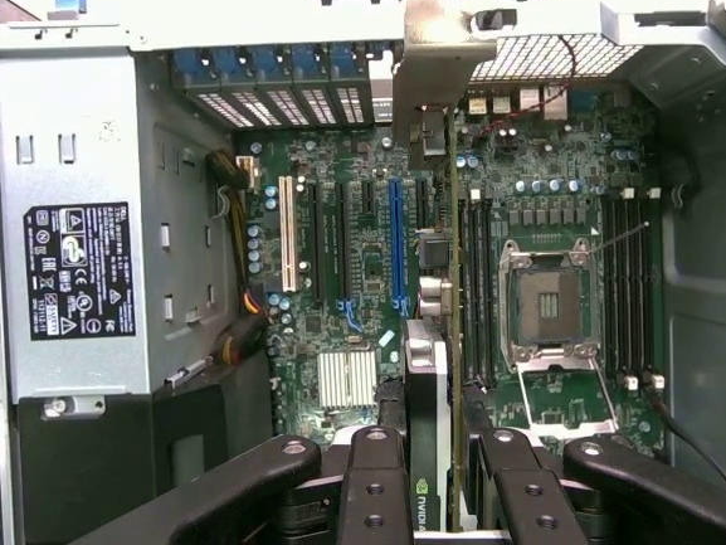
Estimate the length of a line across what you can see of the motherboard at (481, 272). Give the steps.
Actual size ≈ 31.6 cm
Edge pixels: (249, 279), (658, 268)
Apparent size = √((658 - 249)² + (279 - 268)²) = 409 px
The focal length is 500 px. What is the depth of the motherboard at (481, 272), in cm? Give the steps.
Depth = focal length × actual size / apparent size = 500 × 31.6 / 409 = 38.6 cm
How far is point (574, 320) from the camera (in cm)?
38.3
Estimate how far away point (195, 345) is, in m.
0.295
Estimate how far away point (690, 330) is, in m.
0.357
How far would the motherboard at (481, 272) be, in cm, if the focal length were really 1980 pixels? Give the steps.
Depth = focal length × actual size / apparent size = 1980 × 31.6 / 409 = 153.0 cm
